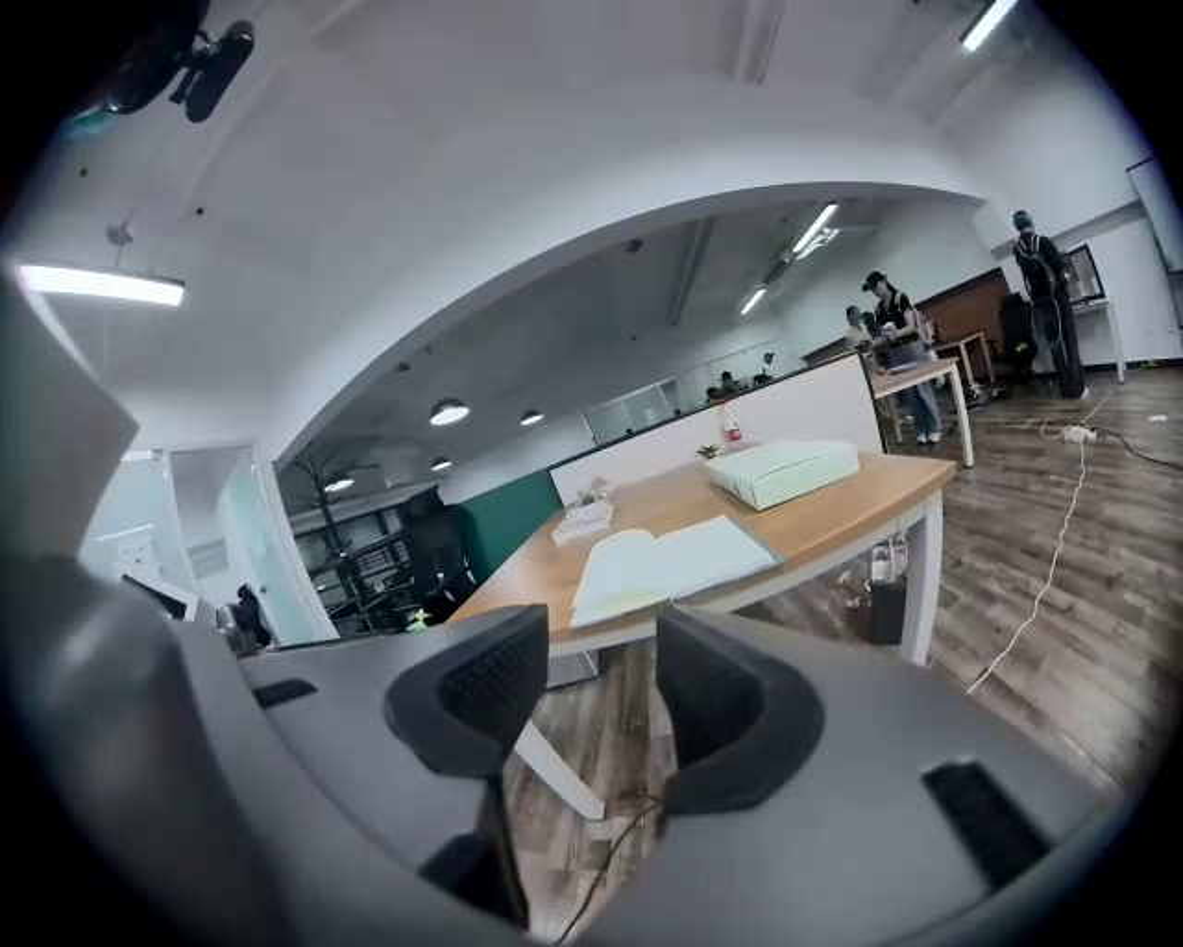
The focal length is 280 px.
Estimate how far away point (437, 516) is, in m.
1.50
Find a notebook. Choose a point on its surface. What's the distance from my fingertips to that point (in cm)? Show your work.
Where the fingertips would meet: at (580, 600), depth ~ 10.7 cm
Notebook: at (668, 559), depth ~ 43.0 cm
Ahead = object depth - fingertip depth = 43.0 - 10.7 = 32.3 cm
Right of the fingertips ~ 12.0 cm
Down from the fingertips ~ 9.2 cm
Distance = sqrt(ahead**2 + right**2 + down**2) = sqrt(32.3**2 + 12.0**2 + 9.2**2) = 35.7 cm
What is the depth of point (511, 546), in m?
1.50
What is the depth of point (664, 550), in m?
0.47
